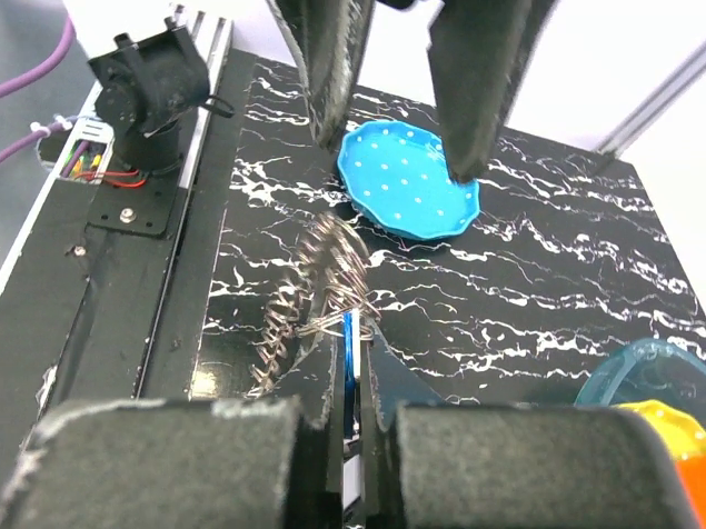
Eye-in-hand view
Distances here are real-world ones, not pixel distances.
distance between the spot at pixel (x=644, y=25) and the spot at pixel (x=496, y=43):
732 mm
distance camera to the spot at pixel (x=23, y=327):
350 mm
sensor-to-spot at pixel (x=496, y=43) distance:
116 mm
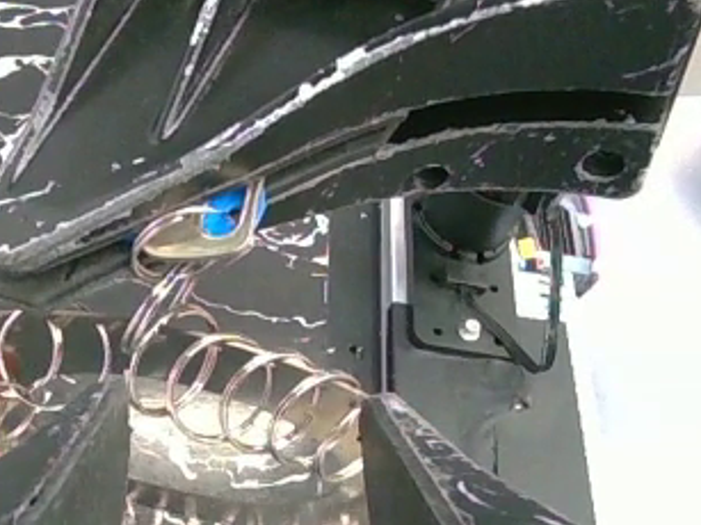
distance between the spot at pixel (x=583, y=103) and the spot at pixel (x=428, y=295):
405 mm
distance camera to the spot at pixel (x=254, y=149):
145 mm
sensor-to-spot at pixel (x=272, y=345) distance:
524 mm
